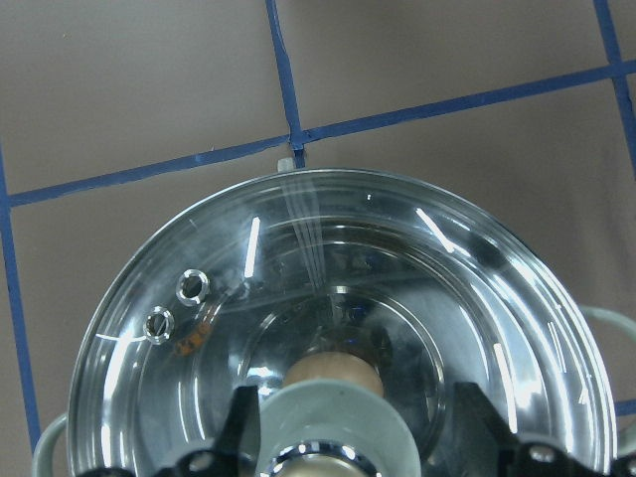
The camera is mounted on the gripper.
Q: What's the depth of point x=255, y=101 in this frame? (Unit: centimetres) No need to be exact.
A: 36 centimetres
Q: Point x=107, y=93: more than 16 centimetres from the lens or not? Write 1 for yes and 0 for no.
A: 1
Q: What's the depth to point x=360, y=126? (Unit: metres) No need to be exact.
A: 0.35 metres
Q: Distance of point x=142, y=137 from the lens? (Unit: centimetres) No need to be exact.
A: 36 centimetres
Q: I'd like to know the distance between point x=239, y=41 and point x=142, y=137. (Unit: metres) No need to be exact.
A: 0.11 metres
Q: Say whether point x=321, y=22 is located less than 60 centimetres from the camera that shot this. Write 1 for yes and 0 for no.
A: 1
